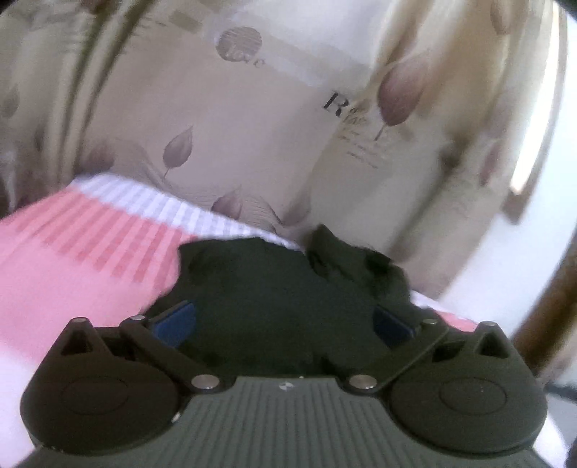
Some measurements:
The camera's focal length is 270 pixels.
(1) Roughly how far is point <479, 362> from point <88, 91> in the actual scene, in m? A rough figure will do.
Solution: 0.56m.
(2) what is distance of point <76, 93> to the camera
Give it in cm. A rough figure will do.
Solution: 31cm.
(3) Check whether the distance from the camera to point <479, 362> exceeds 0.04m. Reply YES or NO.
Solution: YES.
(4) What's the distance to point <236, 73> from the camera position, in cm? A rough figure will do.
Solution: 40cm.
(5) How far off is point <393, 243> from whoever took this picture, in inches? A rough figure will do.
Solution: 22in.
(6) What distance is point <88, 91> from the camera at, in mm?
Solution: 315mm.
